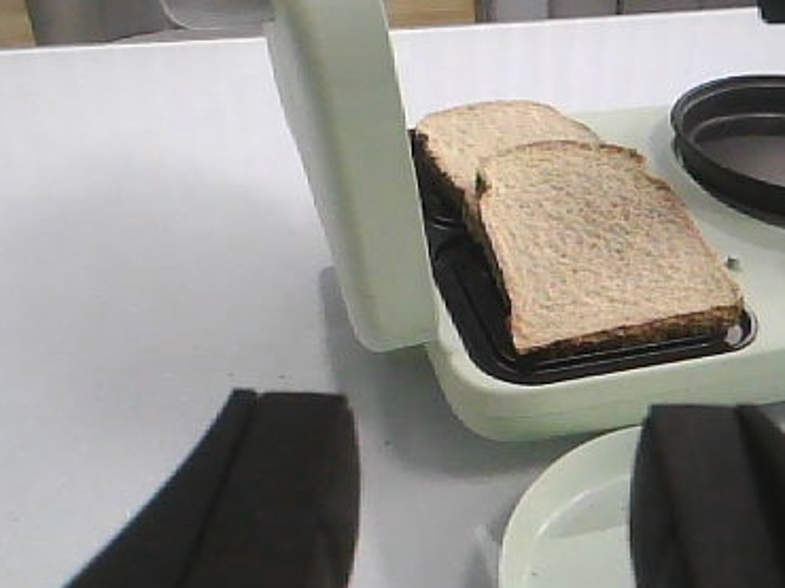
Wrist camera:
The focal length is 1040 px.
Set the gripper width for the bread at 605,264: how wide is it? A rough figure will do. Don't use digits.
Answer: One hundred four millimetres.
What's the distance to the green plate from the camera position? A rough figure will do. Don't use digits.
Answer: Four hundred fifteen millimetres.
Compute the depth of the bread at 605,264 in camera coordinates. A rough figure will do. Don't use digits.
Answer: Four hundred eighty-five millimetres.
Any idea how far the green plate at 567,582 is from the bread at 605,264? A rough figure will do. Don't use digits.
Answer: One hundred forty-four millimetres.
